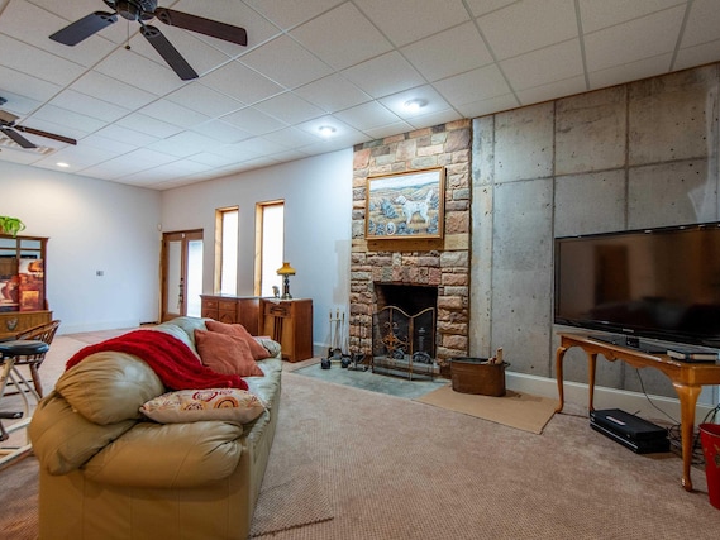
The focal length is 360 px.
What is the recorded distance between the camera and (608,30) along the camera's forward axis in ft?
8.44

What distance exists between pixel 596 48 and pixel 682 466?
305 cm

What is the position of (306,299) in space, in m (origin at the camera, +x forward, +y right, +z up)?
(5.37, -0.78, -0.43)

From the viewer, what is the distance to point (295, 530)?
5.64 feet

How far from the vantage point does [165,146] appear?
5.30 meters

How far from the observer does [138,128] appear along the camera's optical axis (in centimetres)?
466

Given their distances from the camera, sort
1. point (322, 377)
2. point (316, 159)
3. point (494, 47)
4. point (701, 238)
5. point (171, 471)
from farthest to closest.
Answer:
point (316, 159) > point (322, 377) > point (494, 47) > point (701, 238) > point (171, 471)

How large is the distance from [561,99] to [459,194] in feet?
4.44

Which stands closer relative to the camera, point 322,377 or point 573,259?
point 573,259

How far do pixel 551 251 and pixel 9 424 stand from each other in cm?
496

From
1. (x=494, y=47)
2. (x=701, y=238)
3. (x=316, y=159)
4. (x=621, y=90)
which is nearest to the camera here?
(x=701, y=238)

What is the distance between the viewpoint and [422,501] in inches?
76.7

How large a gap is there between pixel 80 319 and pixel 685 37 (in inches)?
368

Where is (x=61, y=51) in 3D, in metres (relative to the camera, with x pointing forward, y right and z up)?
(3.04, -2.44, 1.79)

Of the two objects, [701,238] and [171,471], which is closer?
[171,471]

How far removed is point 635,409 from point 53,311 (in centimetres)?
870

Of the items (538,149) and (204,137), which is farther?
(204,137)

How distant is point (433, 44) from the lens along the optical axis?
2820mm

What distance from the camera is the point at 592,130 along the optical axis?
11.3 ft

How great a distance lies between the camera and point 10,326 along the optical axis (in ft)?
17.9

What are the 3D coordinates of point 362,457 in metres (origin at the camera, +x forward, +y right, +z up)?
(2.42, 0.02, -1.26)

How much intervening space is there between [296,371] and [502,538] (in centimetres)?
326

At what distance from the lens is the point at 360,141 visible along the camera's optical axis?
4960mm
